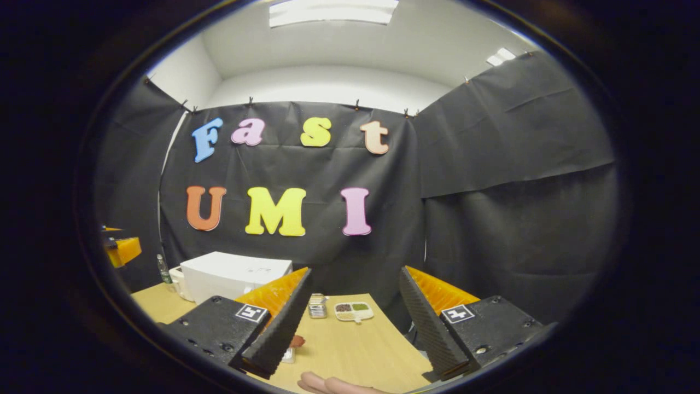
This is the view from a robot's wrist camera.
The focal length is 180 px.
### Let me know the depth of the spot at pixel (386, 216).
~103.0 cm

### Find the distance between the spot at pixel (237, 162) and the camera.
~91.1 cm

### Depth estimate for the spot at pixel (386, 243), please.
~99.9 cm

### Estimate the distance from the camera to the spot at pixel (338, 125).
~110.6 cm

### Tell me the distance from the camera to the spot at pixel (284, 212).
~94.3 cm

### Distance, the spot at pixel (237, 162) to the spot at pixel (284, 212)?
~48.5 cm

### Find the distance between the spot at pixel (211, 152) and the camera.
~84.0 cm

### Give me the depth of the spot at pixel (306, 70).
~136.3 cm

